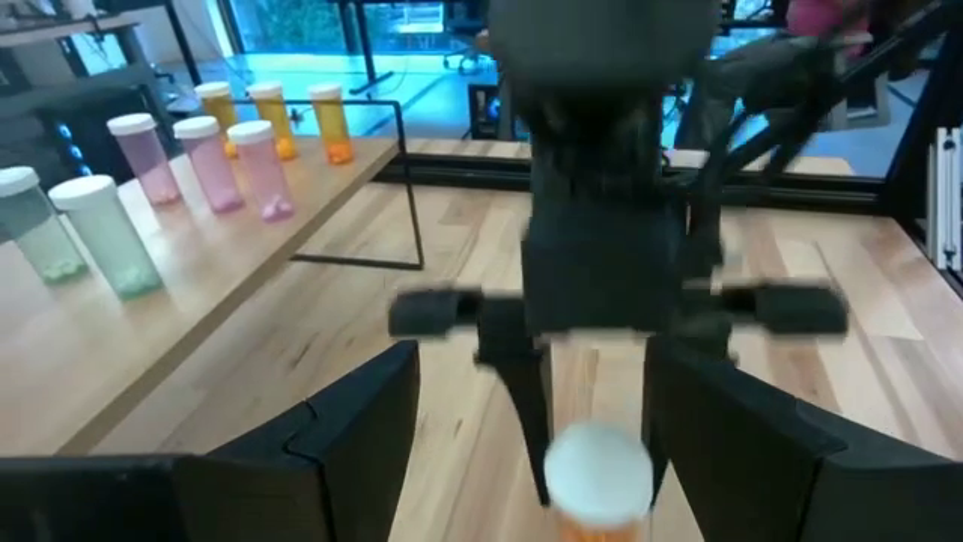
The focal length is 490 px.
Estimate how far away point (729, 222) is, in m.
0.587
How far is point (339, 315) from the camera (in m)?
0.480
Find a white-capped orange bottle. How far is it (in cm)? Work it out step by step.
Pixel: (598, 482)
Endpoints: (546, 481), (652, 481)
Size in the image = 652 - 546 = 106 px
Physical size ≈ 4.4 cm
Distance = focal length × physical size / size in the image = 490 × 4.4 / 106 = 20.3 cm
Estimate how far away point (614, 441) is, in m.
0.217
